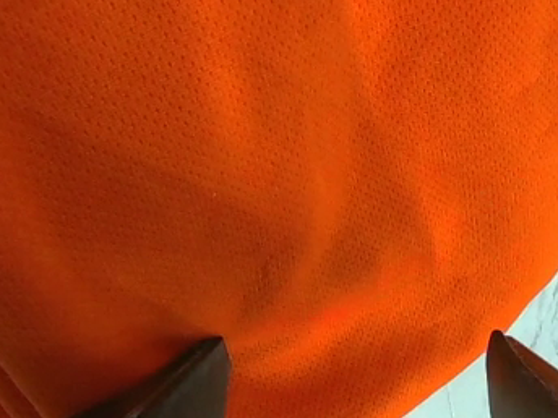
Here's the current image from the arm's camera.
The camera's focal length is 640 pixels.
* **the spot at pixel (51, 88) depth (from camera):** 9.9 cm
* **the spot at pixel (461, 276) vs the spot at pixel (151, 407) depth delta:** 5.8 cm
* **camera depth of the spot at pixel (370, 227):** 14.0 cm
* **nearest pick (the spot at pixel (30, 360), the spot at pixel (489, 75)):** The spot at pixel (30, 360)
* **sensor-to-spot at pixel (403, 70) distance:** 12.9 cm
